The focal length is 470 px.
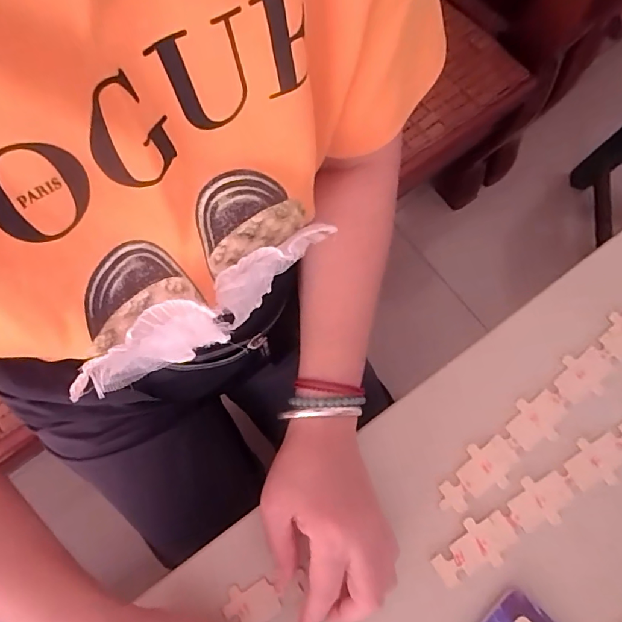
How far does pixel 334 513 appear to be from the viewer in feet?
0.94

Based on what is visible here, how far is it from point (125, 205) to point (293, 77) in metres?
0.10

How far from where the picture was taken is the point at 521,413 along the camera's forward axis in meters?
0.39

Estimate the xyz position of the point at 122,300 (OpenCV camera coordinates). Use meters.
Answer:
(-0.099, -0.005, 0.233)

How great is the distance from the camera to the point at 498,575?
343 mm

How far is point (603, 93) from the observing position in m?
1.34

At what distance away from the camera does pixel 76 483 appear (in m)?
0.60

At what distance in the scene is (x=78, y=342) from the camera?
0.23 meters

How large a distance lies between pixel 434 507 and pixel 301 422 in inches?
4.88

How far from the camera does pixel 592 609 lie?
13.52 inches

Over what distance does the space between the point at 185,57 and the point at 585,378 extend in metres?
0.37

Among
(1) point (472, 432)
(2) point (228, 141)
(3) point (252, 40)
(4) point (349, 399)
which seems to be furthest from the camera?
(1) point (472, 432)

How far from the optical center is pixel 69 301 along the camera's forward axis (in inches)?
8.32

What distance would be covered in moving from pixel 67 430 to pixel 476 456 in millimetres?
337

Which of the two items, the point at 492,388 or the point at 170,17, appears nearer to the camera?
the point at 170,17

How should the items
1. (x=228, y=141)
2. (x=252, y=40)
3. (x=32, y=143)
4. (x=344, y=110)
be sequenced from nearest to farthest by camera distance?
1. (x=32, y=143)
2. (x=252, y=40)
3. (x=228, y=141)
4. (x=344, y=110)

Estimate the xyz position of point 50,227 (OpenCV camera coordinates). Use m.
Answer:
(-0.111, -0.035, 0.189)

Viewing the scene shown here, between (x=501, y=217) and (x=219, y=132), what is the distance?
1448mm

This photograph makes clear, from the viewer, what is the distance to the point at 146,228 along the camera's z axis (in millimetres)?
221

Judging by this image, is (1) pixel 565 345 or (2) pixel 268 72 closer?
(2) pixel 268 72

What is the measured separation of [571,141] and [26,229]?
1.50 metres

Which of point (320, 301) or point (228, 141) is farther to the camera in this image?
point (320, 301)

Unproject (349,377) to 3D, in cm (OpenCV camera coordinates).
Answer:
(2.5, 4.8, 33.4)
